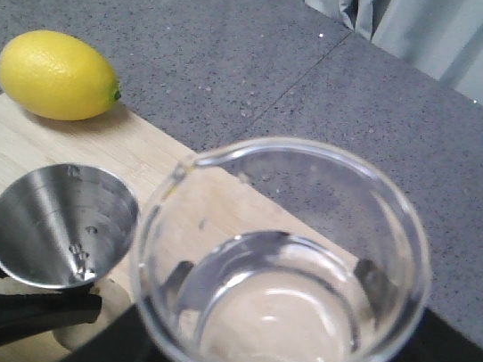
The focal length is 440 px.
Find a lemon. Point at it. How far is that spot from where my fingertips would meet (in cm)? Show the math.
Where the fingertips would meet: at (282, 292), depth ≈ 11.7 cm
Lemon: at (51, 73), depth ≈ 30.8 cm
Ahead = object depth − fingertip depth = 30.8 − 11.7 = 19.1 cm
Right of the fingertips ≈ -16.0 cm
Down from the fingertips ≈ -10.2 cm
Straight-line distance = √(ahead² + right² + down²) = √(19.1² + (-16.0)² + (-10.2)²) = 26.9 cm
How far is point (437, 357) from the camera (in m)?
0.071
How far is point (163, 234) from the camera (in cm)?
10.5
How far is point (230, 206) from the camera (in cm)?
12.2
